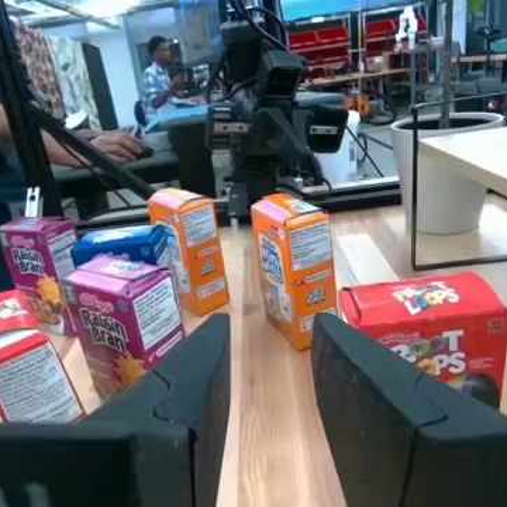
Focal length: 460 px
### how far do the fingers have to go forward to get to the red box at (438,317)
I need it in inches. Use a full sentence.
Moving straight along its axis, the tool tip reaches the level of the red box at (438,317) after 3.4 in.

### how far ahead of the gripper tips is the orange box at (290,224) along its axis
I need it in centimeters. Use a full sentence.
The axial distance from the jaws to the orange box at (290,224) is 25.3 cm.

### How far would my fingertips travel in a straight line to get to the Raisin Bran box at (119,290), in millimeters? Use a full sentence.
The distance from the fingertips to the Raisin Bran box at (119,290) is 193 mm.

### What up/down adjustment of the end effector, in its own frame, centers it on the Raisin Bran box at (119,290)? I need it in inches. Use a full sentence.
The up/down offset of the Raisin Bran box at (119,290) from the tool axis, in the end effector's frame, is 2.6 in down.

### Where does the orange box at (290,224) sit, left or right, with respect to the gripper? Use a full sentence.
The side of the gripper that the orange box at (290,224) is on is the right.

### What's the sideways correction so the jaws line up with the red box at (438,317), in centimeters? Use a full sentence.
Lining my fingers up with the red box at (438,317) takes a sideways move of 8.4 cm to the right.

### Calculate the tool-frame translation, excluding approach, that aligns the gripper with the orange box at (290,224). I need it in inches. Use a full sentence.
In the gripper frame, pointing the fingers straight at the orange box at (290,224) calls for a shift of 1.5 in to the right and 2.0 in down.

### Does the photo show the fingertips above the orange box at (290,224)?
No.

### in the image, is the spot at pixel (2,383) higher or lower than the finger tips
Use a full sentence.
In the image, the spot at pixel (2,383) appears lower than the finger tips.

